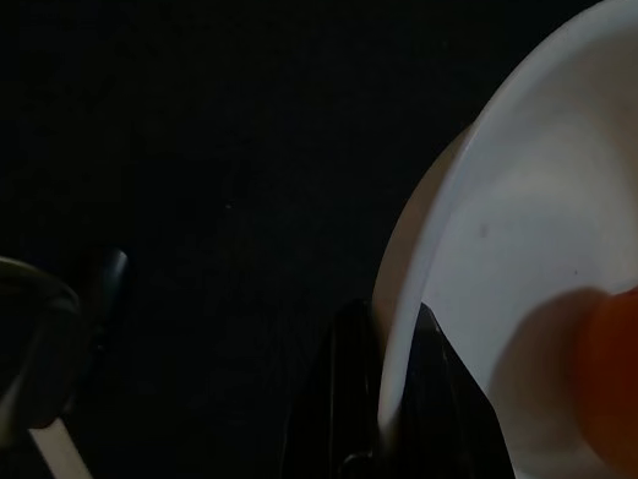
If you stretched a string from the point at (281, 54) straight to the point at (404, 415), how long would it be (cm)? I'd say 64.4 centimetres.
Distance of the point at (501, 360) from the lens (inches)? I'd say 5.1 inches.
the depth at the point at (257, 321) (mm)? Approximately 665 millimetres.
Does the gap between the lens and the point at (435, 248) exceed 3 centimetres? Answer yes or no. yes
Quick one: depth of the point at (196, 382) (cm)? 65.3 centimetres.
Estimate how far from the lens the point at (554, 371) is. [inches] About 5.4 inches.
